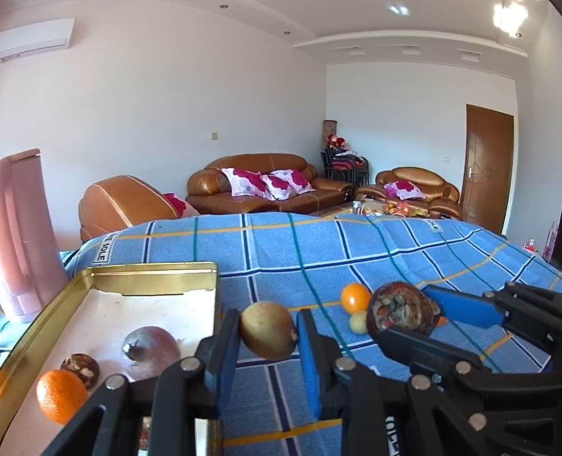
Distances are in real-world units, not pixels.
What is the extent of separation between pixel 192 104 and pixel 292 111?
70.03 inches

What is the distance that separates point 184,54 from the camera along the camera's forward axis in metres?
2.178

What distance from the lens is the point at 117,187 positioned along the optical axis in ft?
3.709

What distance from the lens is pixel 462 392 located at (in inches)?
2.42

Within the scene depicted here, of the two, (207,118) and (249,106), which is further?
(249,106)

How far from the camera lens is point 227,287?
32.7cm

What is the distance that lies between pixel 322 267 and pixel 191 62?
9.617ft

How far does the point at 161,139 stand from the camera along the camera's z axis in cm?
227.6

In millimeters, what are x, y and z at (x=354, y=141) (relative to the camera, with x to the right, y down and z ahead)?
(1330, -1581, 4245)

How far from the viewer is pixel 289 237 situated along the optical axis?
0.395 m

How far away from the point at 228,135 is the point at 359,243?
289.6 cm

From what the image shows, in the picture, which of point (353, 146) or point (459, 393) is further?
point (353, 146)

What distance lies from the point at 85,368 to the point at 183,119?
109.28 inches

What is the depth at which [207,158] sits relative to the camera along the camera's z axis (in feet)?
9.125

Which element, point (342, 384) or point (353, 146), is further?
point (353, 146)

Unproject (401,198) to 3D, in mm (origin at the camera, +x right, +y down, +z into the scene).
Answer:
(1631, -429, 3118)

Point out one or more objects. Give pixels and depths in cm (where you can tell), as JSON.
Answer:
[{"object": "gold tin", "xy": [153, 271], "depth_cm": 28.5}, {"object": "kiwi", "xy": [268, 329], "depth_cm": 10.2}, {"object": "brown wooden door", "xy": [488, 166]}]

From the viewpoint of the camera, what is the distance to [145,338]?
0.158 meters
